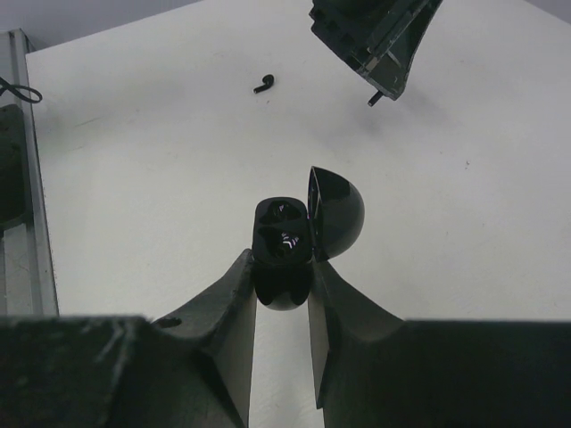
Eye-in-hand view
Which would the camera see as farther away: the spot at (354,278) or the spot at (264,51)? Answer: The spot at (264,51)
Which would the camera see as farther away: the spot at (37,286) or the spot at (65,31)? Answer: The spot at (65,31)
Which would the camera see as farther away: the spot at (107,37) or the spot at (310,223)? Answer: The spot at (107,37)
